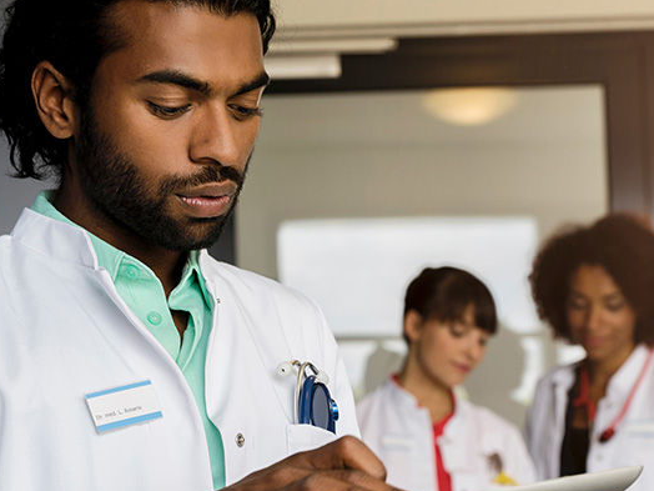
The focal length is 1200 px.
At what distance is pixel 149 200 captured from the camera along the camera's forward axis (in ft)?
3.62

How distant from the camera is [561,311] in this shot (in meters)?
3.32

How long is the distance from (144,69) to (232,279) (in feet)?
0.88

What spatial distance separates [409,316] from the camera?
3.27 m

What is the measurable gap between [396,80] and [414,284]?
563 millimetres

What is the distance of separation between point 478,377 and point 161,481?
7.74ft

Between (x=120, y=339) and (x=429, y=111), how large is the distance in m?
2.33

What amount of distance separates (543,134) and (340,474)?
263 centimetres

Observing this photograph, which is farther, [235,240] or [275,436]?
[235,240]

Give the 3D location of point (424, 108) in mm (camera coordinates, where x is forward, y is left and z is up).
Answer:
(3326, -269, 378)

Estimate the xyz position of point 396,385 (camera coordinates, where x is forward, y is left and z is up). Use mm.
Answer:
(3238, -186, -377)

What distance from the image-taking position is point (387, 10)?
326cm

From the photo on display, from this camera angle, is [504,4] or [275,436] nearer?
[275,436]

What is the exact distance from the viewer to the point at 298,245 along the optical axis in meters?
3.31

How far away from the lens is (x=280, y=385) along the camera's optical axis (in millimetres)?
1213

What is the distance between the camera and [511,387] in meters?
3.34

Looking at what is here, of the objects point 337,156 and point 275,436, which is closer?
point 275,436

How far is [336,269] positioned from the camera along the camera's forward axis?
130 inches

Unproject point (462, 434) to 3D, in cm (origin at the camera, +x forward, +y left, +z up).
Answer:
(320, -36, -50)

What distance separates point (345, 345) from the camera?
132 inches

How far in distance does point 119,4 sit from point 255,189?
2128mm
